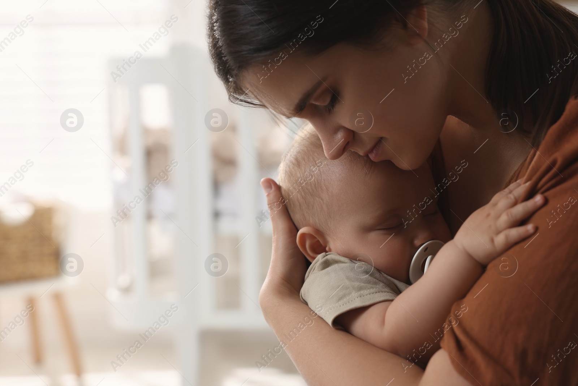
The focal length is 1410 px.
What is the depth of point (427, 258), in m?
1.59
